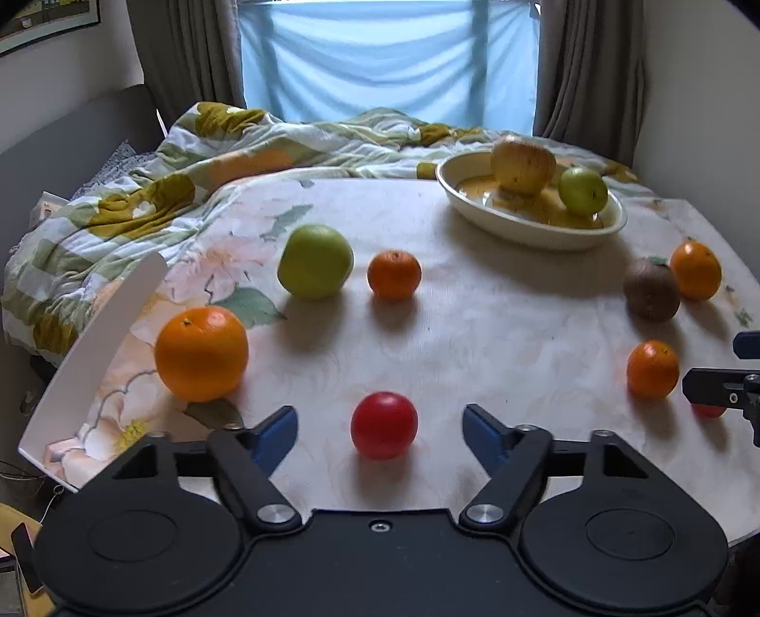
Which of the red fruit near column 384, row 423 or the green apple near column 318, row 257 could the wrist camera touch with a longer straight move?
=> the green apple
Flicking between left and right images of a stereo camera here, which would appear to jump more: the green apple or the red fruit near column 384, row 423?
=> the red fruit
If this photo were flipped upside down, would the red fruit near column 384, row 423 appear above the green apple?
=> yes
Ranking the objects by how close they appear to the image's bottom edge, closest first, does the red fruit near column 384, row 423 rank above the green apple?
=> yes
